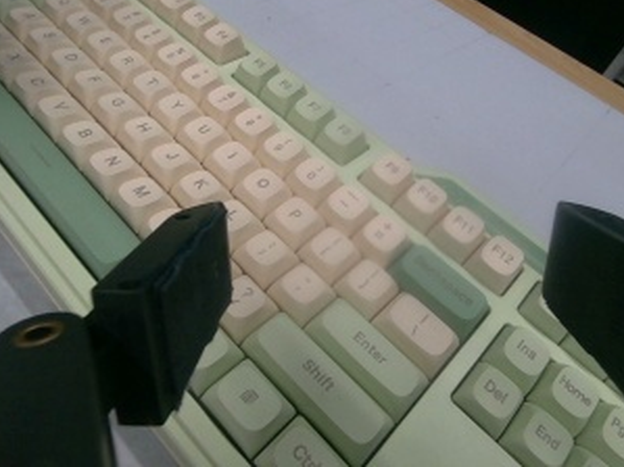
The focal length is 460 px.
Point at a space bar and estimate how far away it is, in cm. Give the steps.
Position in the image: (97, 232)
Edge pixels: (22, 184), (59, 151)
Apparent span = √((59 - 22)² + (184 - 151)²) = 50 px
True span ≈ 1.7 cm
Distance from the camera = focal length × true span / apparent span = 460 × 1.7 / 50 = 15.6 cm
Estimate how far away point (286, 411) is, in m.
0.131
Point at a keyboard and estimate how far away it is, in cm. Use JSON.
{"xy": [111, 115], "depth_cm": 18.5}
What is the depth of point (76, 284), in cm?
14.6
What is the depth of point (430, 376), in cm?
15.0
